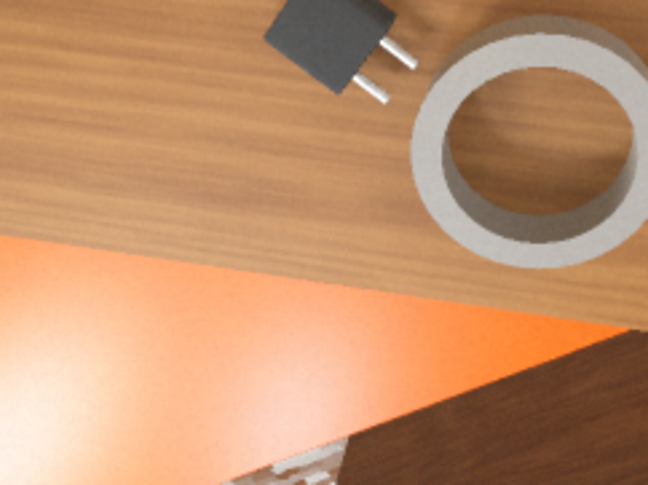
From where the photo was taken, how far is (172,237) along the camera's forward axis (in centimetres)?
41.6

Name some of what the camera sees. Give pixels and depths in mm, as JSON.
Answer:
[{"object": "charger", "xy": [336, 28], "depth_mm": 325}]

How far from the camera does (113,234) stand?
42.3 cm

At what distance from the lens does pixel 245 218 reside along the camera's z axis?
15.77 inches

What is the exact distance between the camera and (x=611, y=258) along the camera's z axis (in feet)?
1.203

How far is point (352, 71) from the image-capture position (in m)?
0.332

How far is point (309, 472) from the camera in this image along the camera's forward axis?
5.509 ft
